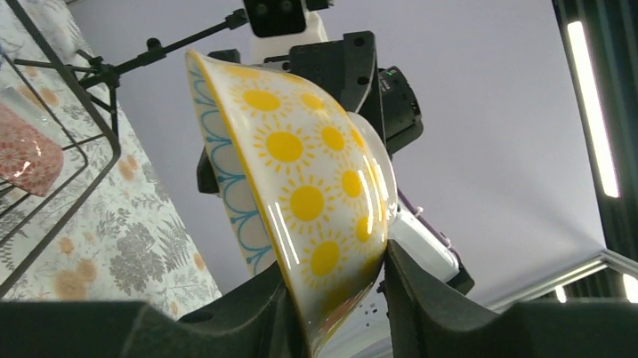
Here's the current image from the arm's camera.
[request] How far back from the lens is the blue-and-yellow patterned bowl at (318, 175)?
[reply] 108 mm
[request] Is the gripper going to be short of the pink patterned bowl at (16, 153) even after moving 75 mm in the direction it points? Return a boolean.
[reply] True
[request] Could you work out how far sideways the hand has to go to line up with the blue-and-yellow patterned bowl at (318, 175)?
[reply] 7 mm to the left
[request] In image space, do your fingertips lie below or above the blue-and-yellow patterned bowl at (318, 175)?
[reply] Below
